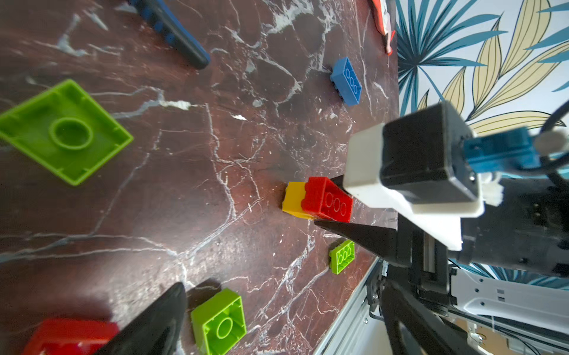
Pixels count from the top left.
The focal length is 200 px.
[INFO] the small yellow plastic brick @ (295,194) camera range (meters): 0.215
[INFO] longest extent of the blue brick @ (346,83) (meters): 0.070
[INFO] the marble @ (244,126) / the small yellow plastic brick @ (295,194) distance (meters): 0.084
